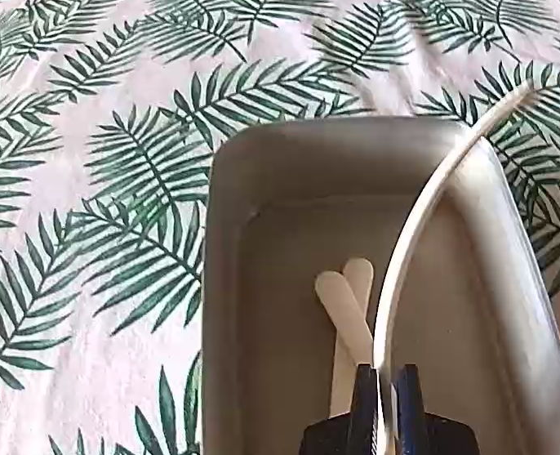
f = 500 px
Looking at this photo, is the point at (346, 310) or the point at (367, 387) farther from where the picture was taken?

the point at (346, 310)

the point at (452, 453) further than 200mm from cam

no

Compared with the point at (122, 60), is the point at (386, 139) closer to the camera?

yes

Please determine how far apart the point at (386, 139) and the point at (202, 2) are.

around 270mm

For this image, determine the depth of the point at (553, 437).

around 151mm

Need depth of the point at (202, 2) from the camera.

around 407mm

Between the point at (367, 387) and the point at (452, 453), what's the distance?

around 31mm

